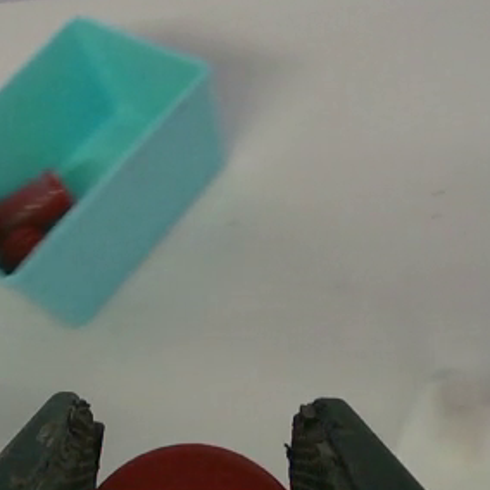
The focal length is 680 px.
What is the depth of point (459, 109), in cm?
37.0
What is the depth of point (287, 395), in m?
0.306
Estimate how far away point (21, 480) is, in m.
0.069
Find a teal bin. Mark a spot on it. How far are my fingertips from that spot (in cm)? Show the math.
Where the fingertips would meet: at (182, 433), depth ≈ 9.6 cm
Teal bin: at (109, 111), depth ≈ 43.2 cm
Ahead = object depth - fingertip depth = 43.2 - 9.6 = 33.6 cm
Right of the fingertips ≈ -4.5 cm
Down from the fingertips ≈ -9.0 cm
Total distance = √(ahead² + right² + down²) = √(33.6² + (-4.5)² + (-9.0)²) = 35.1 cm
